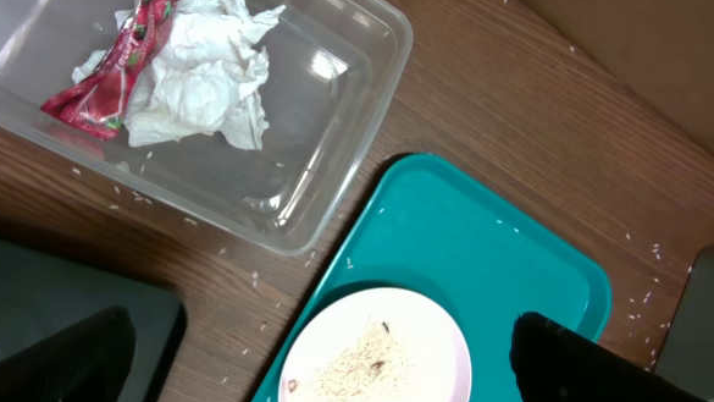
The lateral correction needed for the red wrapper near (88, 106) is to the left.
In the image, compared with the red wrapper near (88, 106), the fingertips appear lower.
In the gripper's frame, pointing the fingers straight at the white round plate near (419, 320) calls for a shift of 0.09 metres right and 0.21 metres down.
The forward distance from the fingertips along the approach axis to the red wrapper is 0.22 metres.
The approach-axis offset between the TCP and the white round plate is 0.22 metres.
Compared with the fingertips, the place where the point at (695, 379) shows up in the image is lower.
